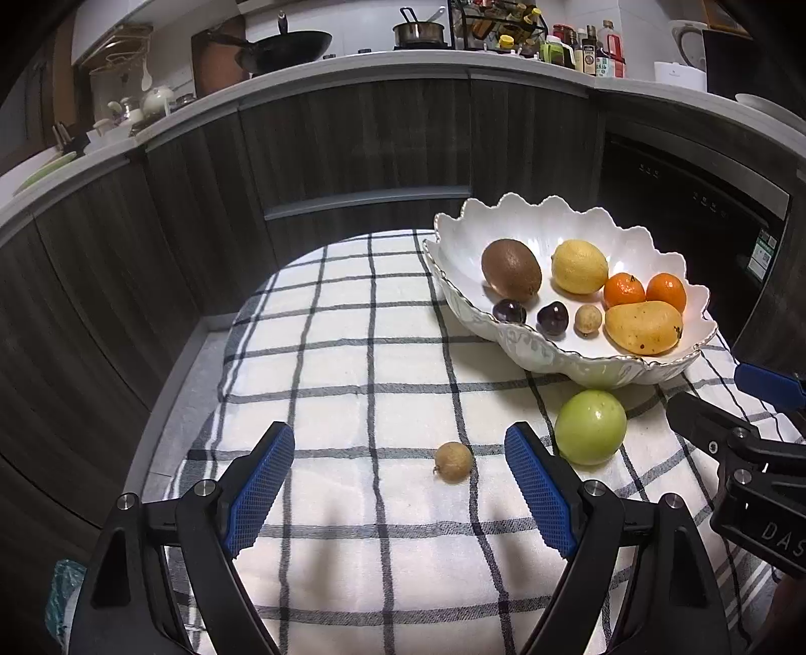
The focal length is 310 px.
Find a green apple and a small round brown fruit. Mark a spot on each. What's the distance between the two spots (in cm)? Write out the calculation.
Green apple: pixel (592, 423), depth ~ 14.7 cm
Small round brown fruit: pixel (452, 458), depth ~ 16.3 cm
Difference in the image plane ~ 8.2 cm
Depth difference = 16.3 - 14.7 = 1.6 cm
Total distance = sqrt(difference in the image plane**2 + depth difference**2) = sqrt(8.2**2 + 1.6**2) = 8.4 cm
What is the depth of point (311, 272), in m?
0.362
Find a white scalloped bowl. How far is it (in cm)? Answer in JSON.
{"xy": [594, 362], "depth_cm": 15.0}
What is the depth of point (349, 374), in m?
0.238
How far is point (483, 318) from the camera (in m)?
0.192
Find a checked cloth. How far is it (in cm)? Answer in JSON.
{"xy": [371, 555], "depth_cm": 13.8}
